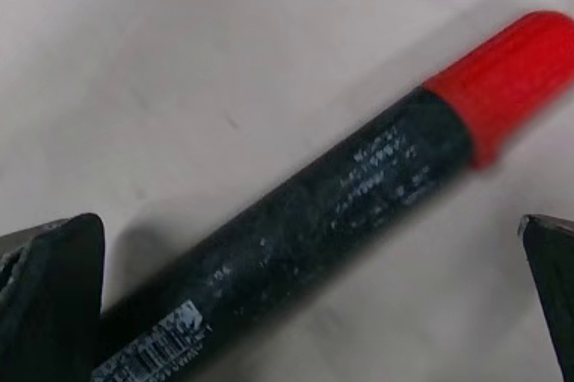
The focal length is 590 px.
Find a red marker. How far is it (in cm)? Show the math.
Location: (340, 201)
Opposite edges: (290, 178), (348, 258)
Apparent size = √((348 − 290)² + (258 − 178)²) = 99 px
Physical size ≈ 1.7 cm
Depth = focal length × physical size ÷ apparent size = 590 × 1.7 ÷ 99 = 10.1 cm
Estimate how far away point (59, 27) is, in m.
0.13
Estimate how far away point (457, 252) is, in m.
0.10
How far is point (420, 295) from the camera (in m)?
0.10
